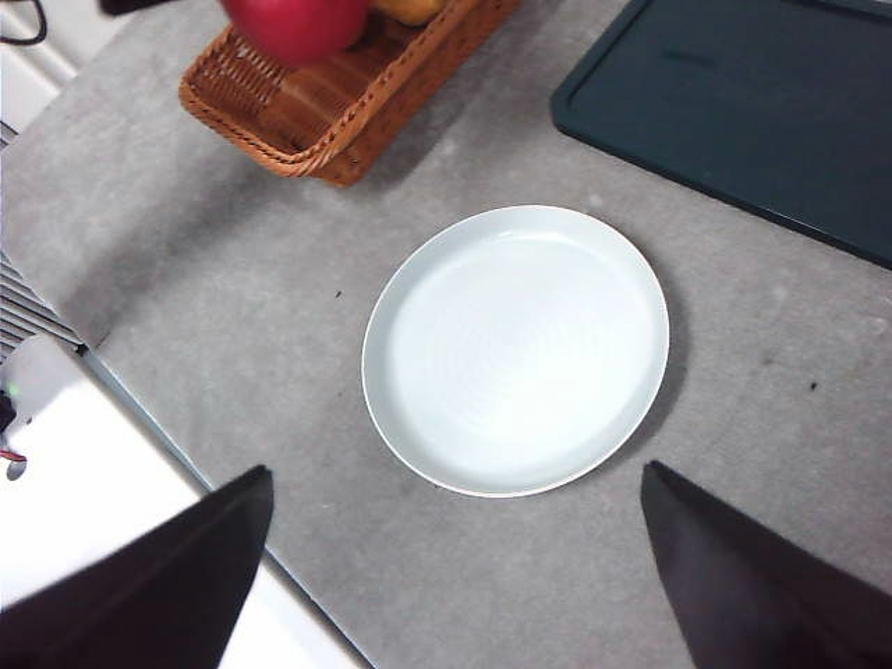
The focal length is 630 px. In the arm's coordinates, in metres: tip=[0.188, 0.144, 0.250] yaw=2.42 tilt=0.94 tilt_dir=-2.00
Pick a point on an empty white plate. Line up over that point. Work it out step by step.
Empty white plate: at (516, 350)
Going straight down, the gripper lands at: (622, 608)
Gap right in the image ≈ -0.045 m
Gap up in the image ≈ 0.145 m
Image right, in the arm's axes = (cos(yaw), sin(yaw)) = (cos(2.42), sin(2.42)) = (-0.751, 0.661)
Image up, in the arm's axes = (-sin(yaw), cos(yaw)) = (-0.661, -0.751)
Move = gap right * image right + gap up * image up = -0.045 * (-0.751, 0.661) + 0.145 * (-0.661, -0.751) = (-0.062, -0.139) m
Target = tip + move = (0.188, 0.144) + (-0.062, -0.139) = (0.126, 0.005) m
Distance to move = sqrt((-0.062)^2 + (-0.139)^2) = 0.152 m
Lined up before moving (within 0.02 m)? 0.152 >= 0.02, so no
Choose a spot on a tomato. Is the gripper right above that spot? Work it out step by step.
Tomato: at (297, 24)
Going straight down, the gripper lands at: (622, 608)
Gap right in the image ≈ -0.108 m
Gap up in the image ≈ 0.259 m
Image right, in the arm's axes = (cos(yaw), sin(yaw)) = (cos(2.42), sin(2.42)) = (-0.751, 0.661)
Image up, in the arm's axes = (-sin(yaw), cos(yaw)) = (-0.661, -0.751)
Move = gap right * image right + gap up * image up = -0.108 * (-0.751, 0.661) + 0.259 * (-0.661, -0.751) = (-0.090, -0.266) m
Target = tip + move = (0.188, 0.144) + (-0.090, -0.266) = (0.098, -0.122) m
Distance to move = sqrt((-0.090)^2 + (-0.266)^2) = 0.281 m
Lined up (within 0.02 m)? 0.281 >= 0.02, so no
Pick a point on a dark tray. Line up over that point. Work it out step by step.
Dark tray: at (753, 106)
Going straight down, the gripper lands at: (622, 608)
Gap right in the image ≈ 0.116 m
Gap up in the image ≈ 0.285 m
Image right, in the arm's axes = (cos(yaw), sin(yaw)) = (cos(2.42), sin(2.42)) = (-0.751, 0.661)
Image up, in the arm's axes = (-sin(yaw), cos(yaw)) = (-0.661, -0.751)
Move = gap right * image right + gap up * image up = 0.116 * (-0.751, 0.661) + 0.285 * (-0.661, -0.751) = (-0.276, -0.137) m
Target = tip + move = (0.188, 0.144) + (-0.276, -0.137) = (-0.088, 0.007) m
Distance to move = sqrt((-0.276)^2 + (-0.137)^2) = 0.308 m
Lined up before moving (within 0.02 m)? 0.308 >= 0.02, so no
